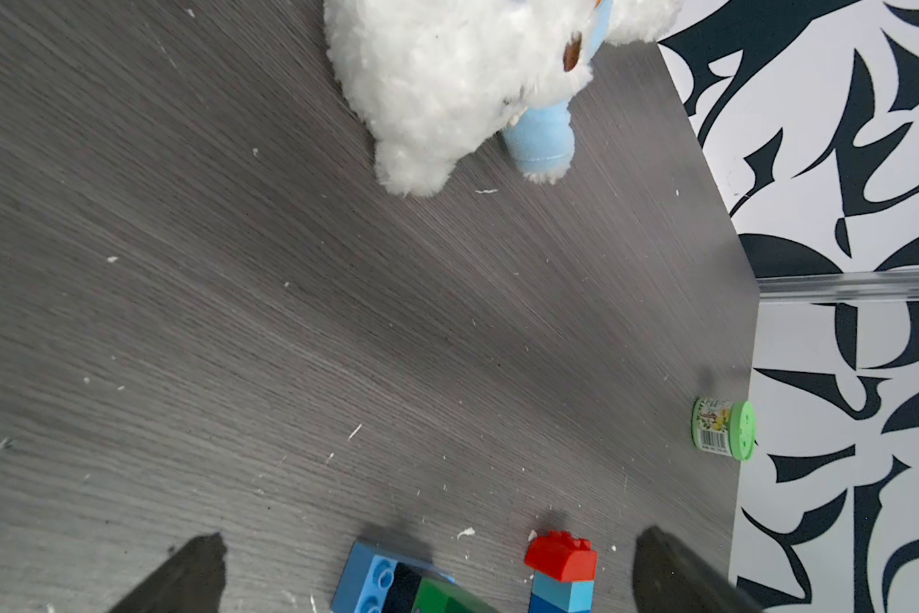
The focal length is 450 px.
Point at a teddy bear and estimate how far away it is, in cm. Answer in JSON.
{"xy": [473, 14], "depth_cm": 17.2}
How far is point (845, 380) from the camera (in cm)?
72.6
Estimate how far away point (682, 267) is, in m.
0.557
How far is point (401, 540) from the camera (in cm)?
25.5
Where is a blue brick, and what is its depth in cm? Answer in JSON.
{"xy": [566, 594], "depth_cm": 31.5}
